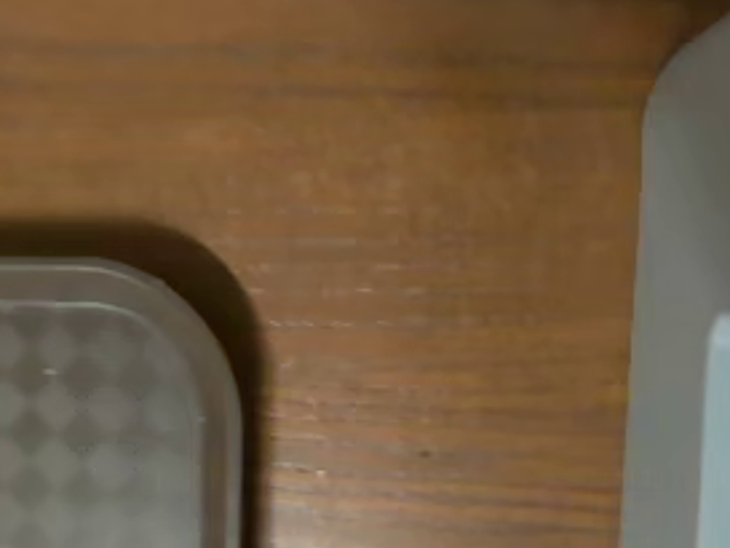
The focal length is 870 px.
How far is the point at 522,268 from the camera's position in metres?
0.249

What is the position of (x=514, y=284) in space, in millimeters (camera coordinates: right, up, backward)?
(40, -3, -249)

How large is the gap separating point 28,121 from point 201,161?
0.058 m

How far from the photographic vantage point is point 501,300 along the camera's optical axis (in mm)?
249

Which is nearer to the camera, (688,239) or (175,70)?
(688,239)

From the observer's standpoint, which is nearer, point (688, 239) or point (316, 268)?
point (688, 239)

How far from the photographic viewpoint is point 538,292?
24.9 cm

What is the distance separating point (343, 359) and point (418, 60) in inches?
3.41

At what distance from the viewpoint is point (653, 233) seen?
0.769 feet

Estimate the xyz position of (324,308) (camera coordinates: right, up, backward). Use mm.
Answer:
(-12, -10, -253)

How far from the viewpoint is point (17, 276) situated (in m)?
0.254

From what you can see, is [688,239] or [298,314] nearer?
[688,239]

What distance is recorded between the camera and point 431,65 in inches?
9.98

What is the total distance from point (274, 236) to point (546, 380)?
86mm

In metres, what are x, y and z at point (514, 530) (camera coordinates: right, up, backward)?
(0.041, -0.072, -0.247)

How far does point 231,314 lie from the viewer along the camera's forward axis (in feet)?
0.837

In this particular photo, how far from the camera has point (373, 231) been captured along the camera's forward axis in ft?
0.829

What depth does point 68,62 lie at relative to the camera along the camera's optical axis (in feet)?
0.859

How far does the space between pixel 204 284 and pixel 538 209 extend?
0.096 m

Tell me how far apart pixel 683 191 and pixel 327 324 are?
0.097m

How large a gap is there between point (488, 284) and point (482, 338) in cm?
1.5
